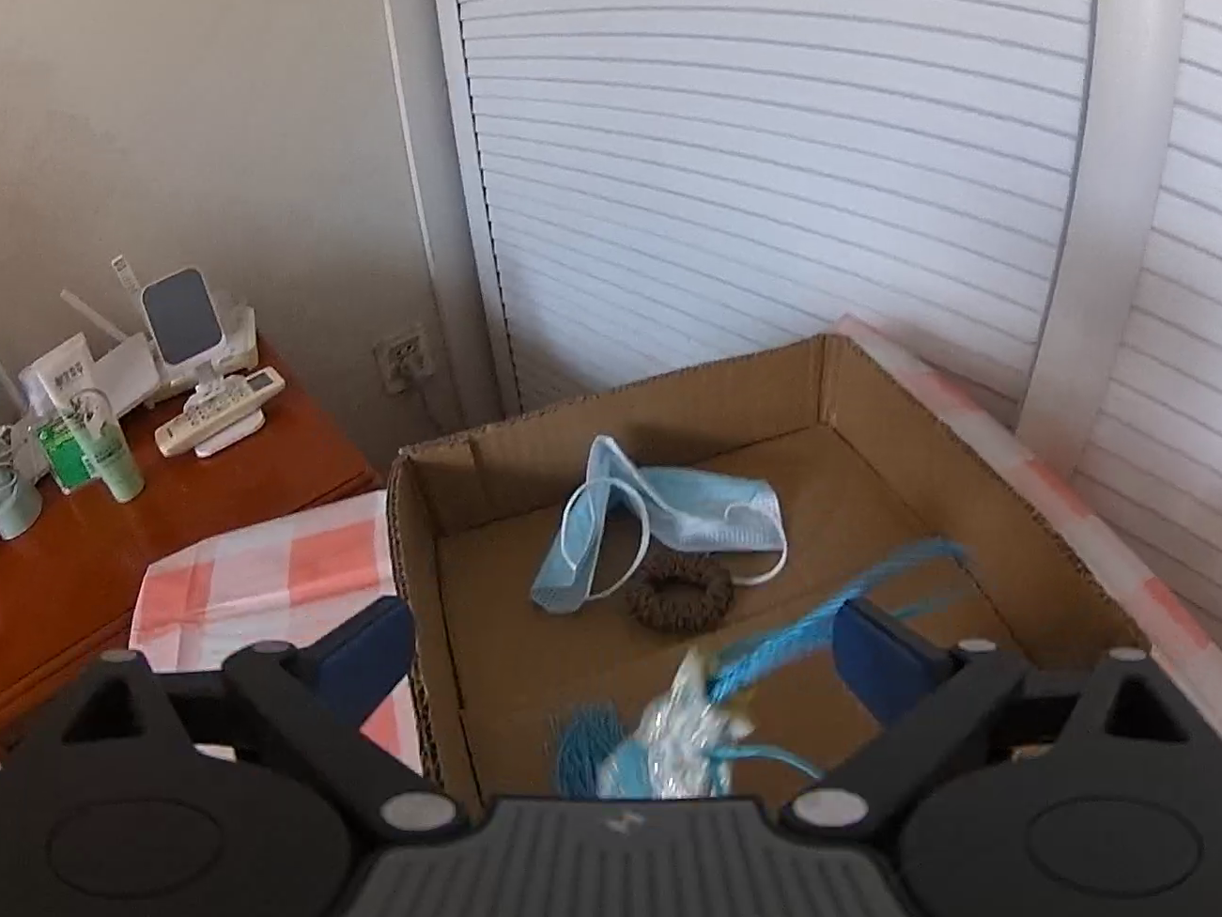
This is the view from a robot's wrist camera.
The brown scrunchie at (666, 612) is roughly 47mm across.
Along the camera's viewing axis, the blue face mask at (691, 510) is 344mm out.
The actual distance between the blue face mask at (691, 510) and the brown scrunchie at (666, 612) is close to 61mm.
